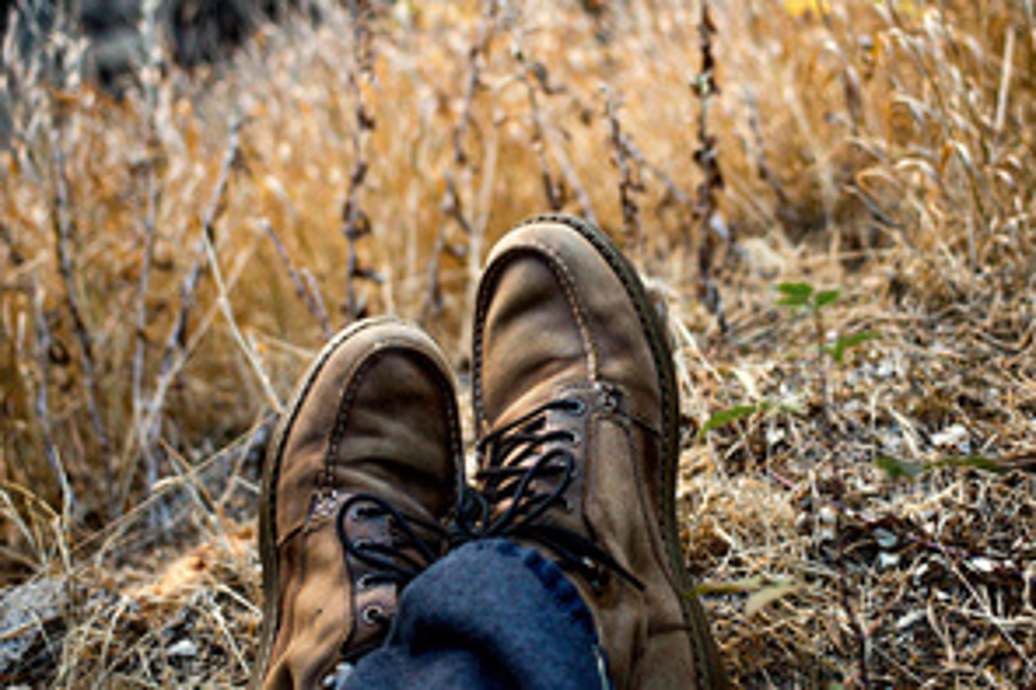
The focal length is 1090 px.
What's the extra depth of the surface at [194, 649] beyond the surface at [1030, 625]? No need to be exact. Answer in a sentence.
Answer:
Measured from the camera, the surface at [194, 649] sits behind the surface at [1030, 625] by 104 millimeters.
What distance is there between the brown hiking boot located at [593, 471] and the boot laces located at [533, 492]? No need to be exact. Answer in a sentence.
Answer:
The 3D distance between the brown hiking boot located at [593, 471] and the boot laces located at [533, 492] comes to 30 millimeters.
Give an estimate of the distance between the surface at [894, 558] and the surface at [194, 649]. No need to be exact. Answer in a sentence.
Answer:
The direct distance between the surface at [894, 558] and the surface at [194, 649] works out to 365 millimeters.
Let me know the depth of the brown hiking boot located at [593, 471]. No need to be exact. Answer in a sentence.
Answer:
The brown hiking boot located at [593, 471] appears at a camera distance of 522 millimeters.
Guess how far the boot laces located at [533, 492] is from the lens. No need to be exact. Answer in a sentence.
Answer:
The distance between the camera and the boot laces located at [533, 492] comes out to 519 millimeters.
